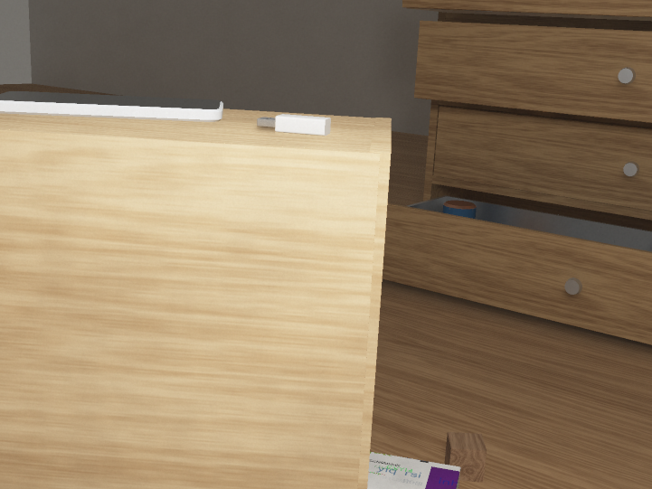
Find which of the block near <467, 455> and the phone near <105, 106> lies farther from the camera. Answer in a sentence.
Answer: Between the phone near <105, 106> and the block near <467, 455>, the one that lies farther from the camera is the block.
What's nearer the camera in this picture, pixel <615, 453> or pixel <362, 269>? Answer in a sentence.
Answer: Of pixel <615, 453> and pixel <362, 269>, the lower depth value goes to pixel <362, 269>.
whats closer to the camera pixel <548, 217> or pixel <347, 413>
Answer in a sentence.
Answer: Comparing pixel <548, 217> and pixel <347, 413>, the smaller distance from the camera belongs to pixel <347, 413>.
